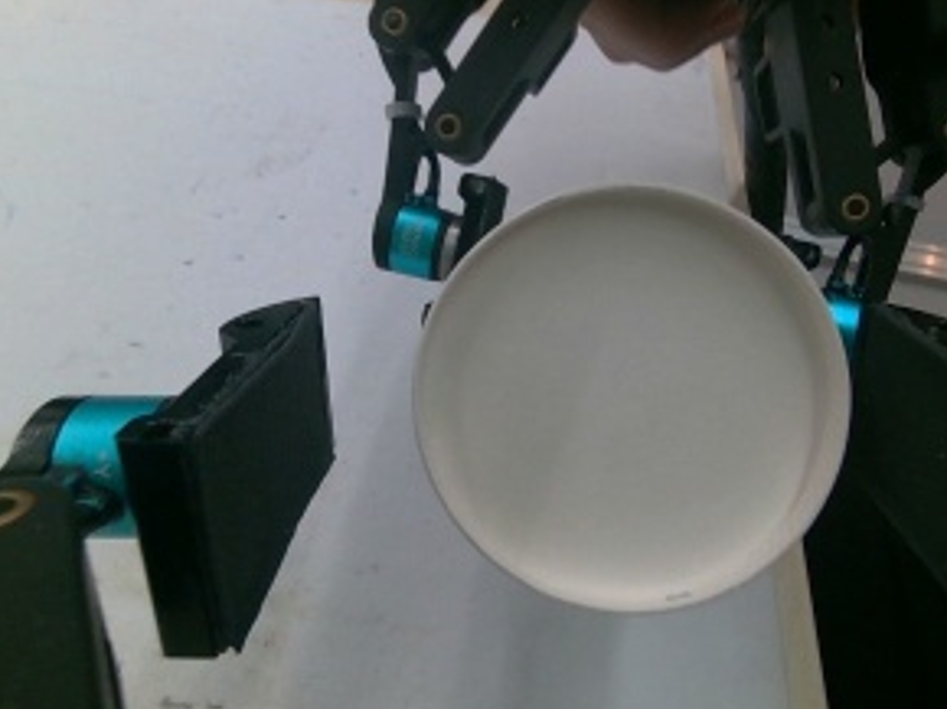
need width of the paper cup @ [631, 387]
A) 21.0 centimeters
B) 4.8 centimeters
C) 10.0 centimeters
B
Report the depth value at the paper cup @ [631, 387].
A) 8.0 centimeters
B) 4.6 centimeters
A
